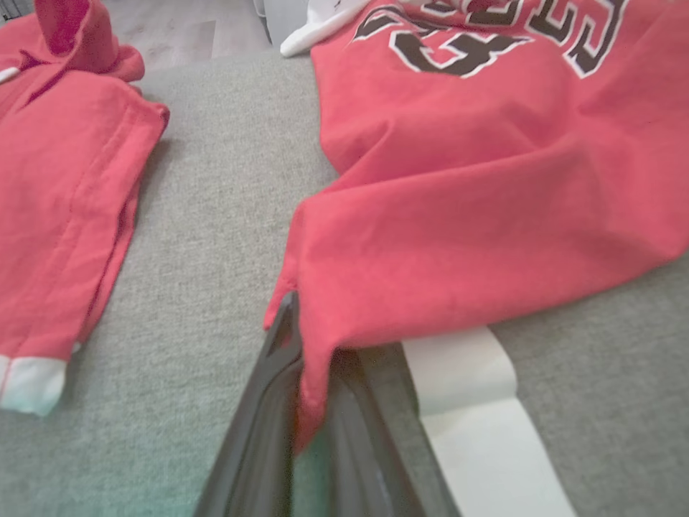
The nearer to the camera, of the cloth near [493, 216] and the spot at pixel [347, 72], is the cloth near [493, 216].
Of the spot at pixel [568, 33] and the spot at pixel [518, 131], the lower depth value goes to the spot at pixel [518, 131].
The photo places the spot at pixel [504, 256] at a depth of 9.9 cm.
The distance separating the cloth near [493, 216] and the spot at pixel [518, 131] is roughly 3.6 cm.
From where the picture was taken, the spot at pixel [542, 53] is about 17.3 cm away.
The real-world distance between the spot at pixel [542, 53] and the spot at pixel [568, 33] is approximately 3.5 cm.
